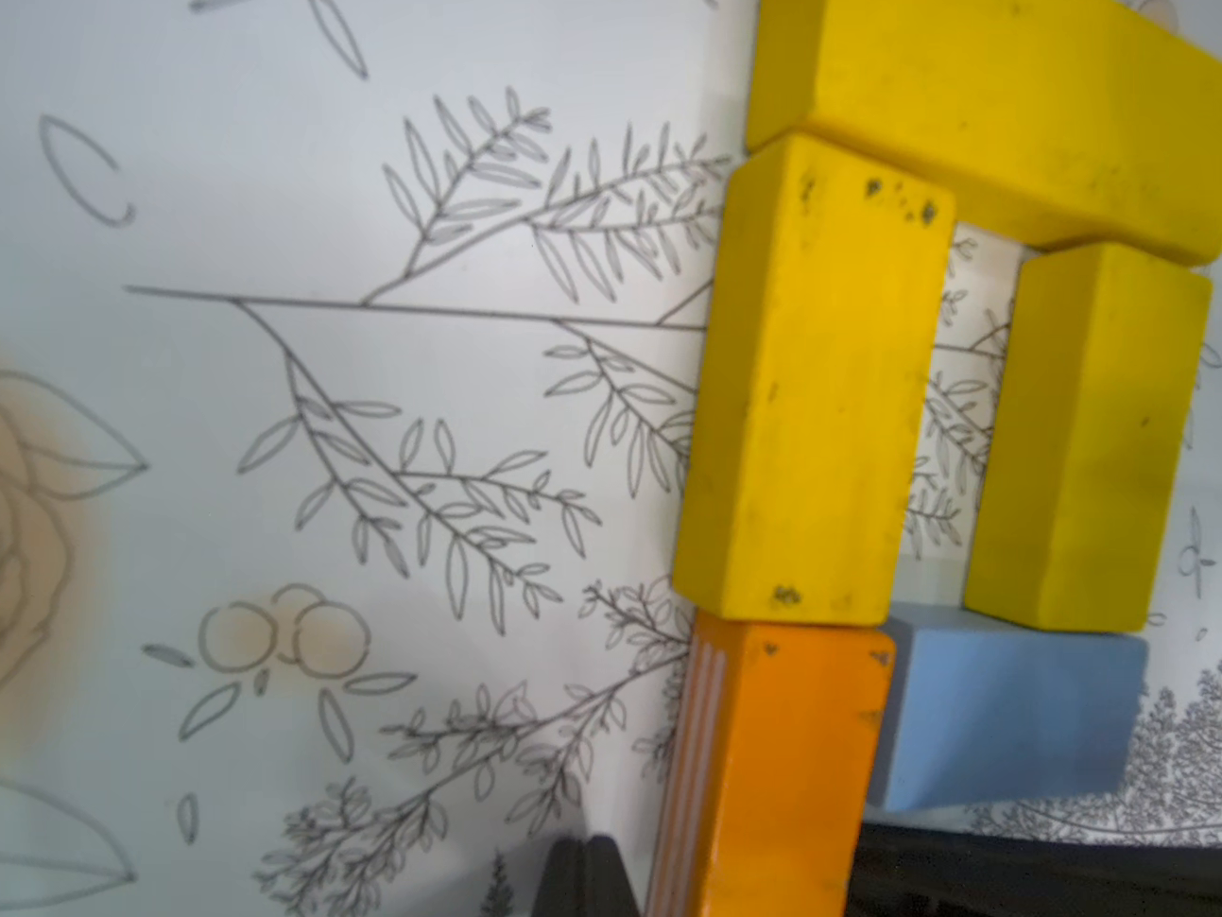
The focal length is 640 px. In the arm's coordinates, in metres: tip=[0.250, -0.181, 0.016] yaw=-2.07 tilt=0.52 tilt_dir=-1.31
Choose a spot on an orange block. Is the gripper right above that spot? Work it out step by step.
Orange block: at (768, 827)
Spot straight below the gripper: (568, 860)
Gap right in the picture ≈ 0.024 m
Gap up in the picture ≈ 0.008 m
Picture right, in the arm's axes = (cos(yaw), sin(yaw)) = (cos(-2.07), sin(-2.07)) = (-0.479, -0.878)
Picture up, in the arm's axes = (-sin(yaw), cos(yaw)) = (0.878, -0.479)
Move = gap right * picture right + gap up * picture up = 0.024 * (-0.479, -0.878) + 0.008 * (0.878, -0.479) = (-0.004, -0.025) m
Goal = tip + move = (0.250, -0.181) + (-0.004, -0.025) = (0.246, -0.206) m
Distance to move = sqrt((-0.004)^2 + (-0.025)^2) = 0.025 m
Lined up (within 0.02 m)? 0.025 >= 0.02, so no
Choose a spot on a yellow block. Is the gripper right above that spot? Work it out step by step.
Yellow block: at (808, 384)
Spot straight below the gripper: (568, 860)
Gap right in the picture ≈ 0.027 m
Gap up in the picture ≈ 0.066 m
Picture right, in the arm's axes = (cos(yaw), sin(yaw)) = (cos(-2.07), sin(-2.07)) = (-0.479, -0.878)
Picture up, in the arm's axes = (-sin(yaw), cos(yaw)) = (0.878, -0.479)
Move = gap right * picture right + gap up * picture up = 0.027 * (-0.479, -0.878) + 0.066 * (0.878, -0.479) = (0.045, -0.055) m
Goal = tip + move = (0.250, -0.181) + (0.045, -0.055) = (0.295, -0.236) m
Distance to move = sqrt(0.045^2 + (-0.055)^2) = 0.071 m
Lined up (within 0.02 m)? 0.071 >= 0.02, so no
